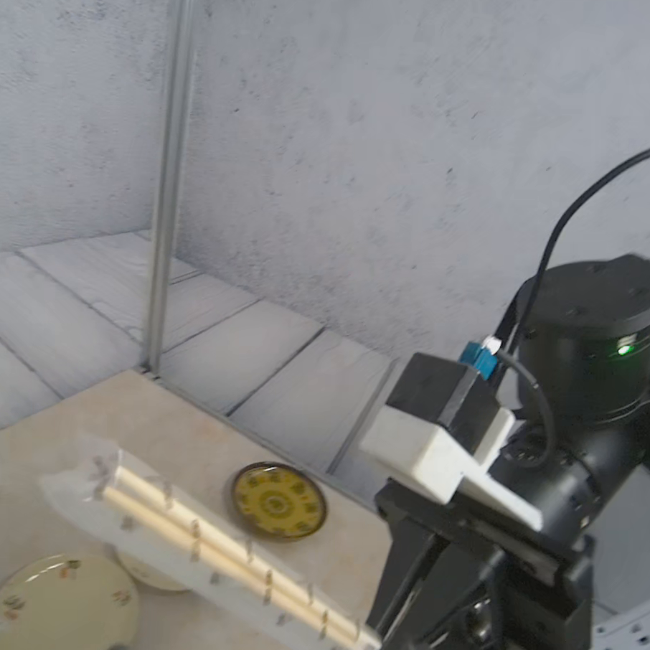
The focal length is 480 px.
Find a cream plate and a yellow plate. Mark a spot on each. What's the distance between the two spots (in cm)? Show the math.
Cream plate: pixel (69, 600), depth ≈ 53.4 cm
Yellow plate: pixel (274, 496), depth ≈ 73.4 cm
Gap in the image plane ≈ 24.5 cm
Depth gap = 73.4 - 53.4 = 20.0 cm
Total distance = √(gap in the image plane² + depth gap²) = √(24.5² + 20.0²) = 31.6 cm
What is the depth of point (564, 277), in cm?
23.0
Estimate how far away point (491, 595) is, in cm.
20.8
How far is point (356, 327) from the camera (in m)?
0.768
